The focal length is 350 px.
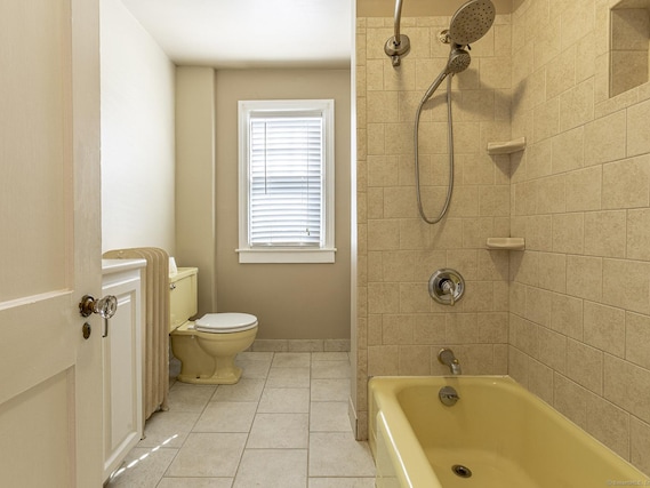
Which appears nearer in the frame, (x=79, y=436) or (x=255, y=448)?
(x=79, y=436)

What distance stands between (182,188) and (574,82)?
2.72m

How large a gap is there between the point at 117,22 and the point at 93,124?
177 centimetres

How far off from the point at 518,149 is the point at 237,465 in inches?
76.4

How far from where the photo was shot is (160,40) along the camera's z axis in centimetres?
257

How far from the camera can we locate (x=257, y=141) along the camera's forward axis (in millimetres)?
3085

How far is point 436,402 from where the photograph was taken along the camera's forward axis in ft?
5.37

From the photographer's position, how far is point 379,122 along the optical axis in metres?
1.71

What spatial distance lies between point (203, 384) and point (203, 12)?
2.51 meters

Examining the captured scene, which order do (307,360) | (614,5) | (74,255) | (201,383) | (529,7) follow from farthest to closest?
(307,360), (201,383), (529,7), (614,5), (74,255)

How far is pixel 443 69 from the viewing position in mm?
1603

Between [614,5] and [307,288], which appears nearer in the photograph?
[614,5]

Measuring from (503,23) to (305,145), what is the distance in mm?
1734

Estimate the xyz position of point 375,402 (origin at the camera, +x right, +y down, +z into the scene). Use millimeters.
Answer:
(226, 723, 1597)

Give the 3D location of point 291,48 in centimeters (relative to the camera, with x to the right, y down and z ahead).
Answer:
(-27, -154, 274)

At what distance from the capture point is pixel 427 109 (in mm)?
1703

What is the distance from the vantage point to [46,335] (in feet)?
2.21

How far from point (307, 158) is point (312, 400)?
77.5 inches

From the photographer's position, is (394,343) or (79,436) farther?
(394,343)

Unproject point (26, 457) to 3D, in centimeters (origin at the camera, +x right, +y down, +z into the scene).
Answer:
(-58, 41, 65)

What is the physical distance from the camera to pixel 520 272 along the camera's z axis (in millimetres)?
1660

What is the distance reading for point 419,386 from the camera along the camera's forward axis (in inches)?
64.7

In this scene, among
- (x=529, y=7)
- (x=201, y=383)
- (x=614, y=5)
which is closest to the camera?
(x=614, y=5)
